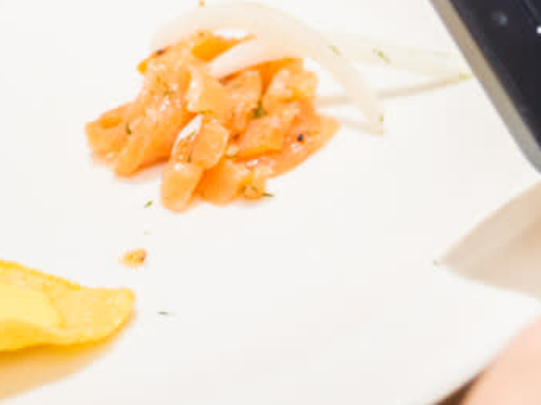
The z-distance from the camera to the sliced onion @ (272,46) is 0.33 m.
